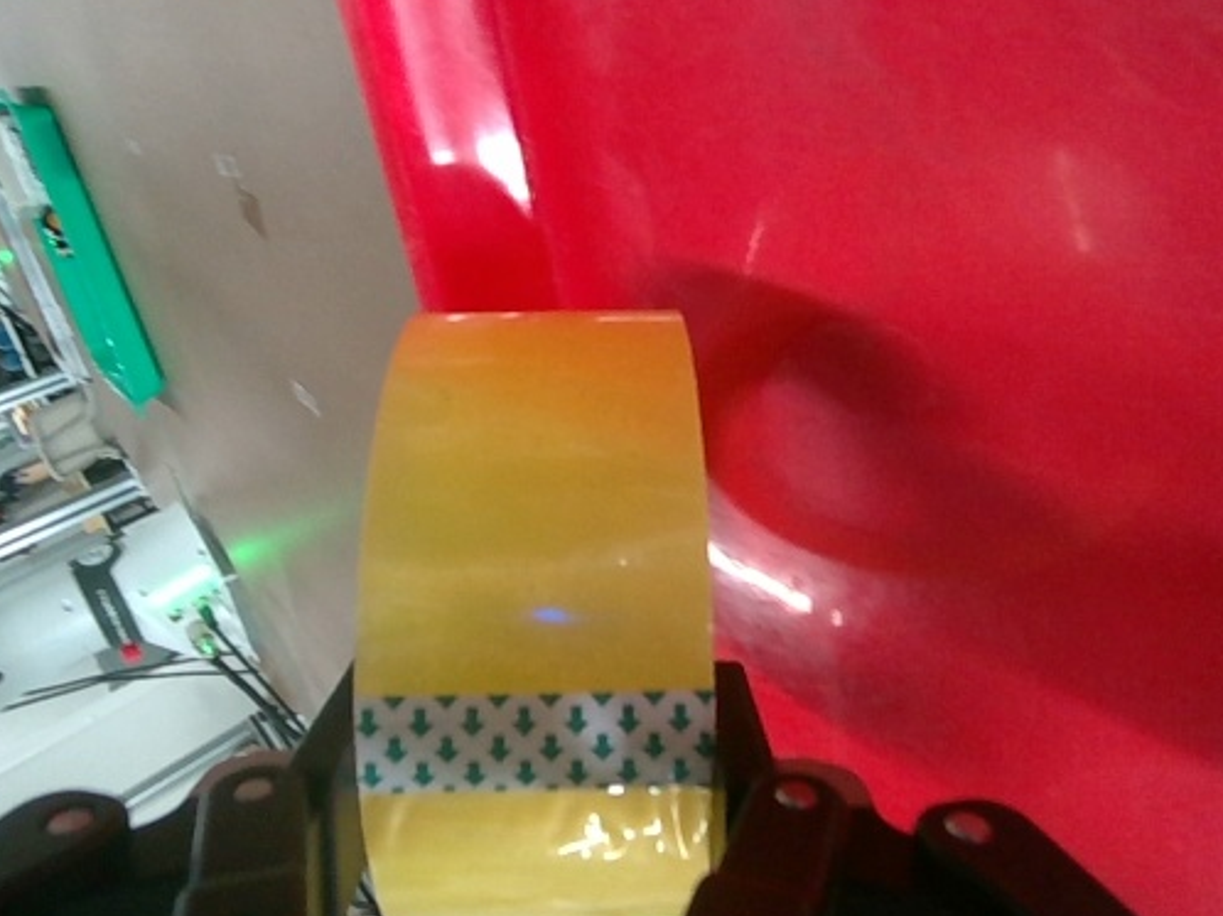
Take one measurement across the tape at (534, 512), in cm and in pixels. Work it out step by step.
Actual size ≈ 4.8 cm
Edge pixels: (359, 622), (710, 622)
Size in the image = 710 - 359 = 351 px
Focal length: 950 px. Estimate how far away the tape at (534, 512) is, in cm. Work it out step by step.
Depth = focal length * actual size / size in the image = 950 * 4.8 / 351 = 13.0 cm
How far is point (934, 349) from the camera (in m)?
0.16
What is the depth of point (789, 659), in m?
0.23
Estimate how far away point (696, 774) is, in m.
0.13
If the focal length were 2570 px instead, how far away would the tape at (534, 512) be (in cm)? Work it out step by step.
Depth = focal length * actual size / size in the image = 2570 * 4.8 / 351 = 35.1 cm
